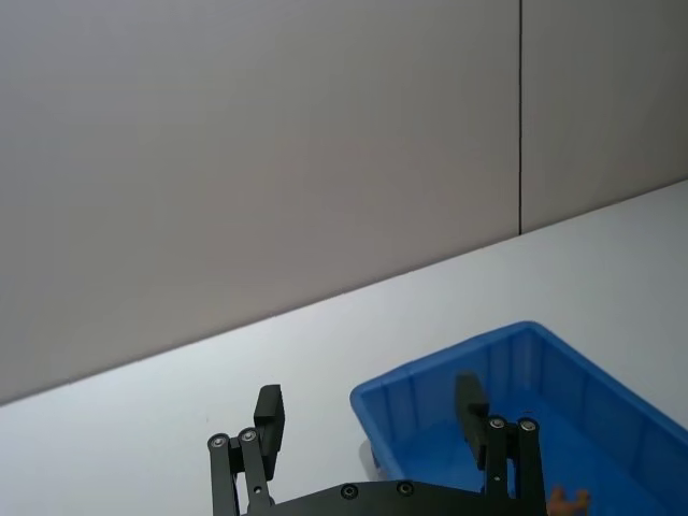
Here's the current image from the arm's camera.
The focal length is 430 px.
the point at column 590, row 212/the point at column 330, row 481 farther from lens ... The point at column 590, row 212
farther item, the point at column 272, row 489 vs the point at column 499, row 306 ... The point at column 499, row 306
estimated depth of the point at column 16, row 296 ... 435 millimetres
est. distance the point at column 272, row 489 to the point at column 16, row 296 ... 332 millimetres
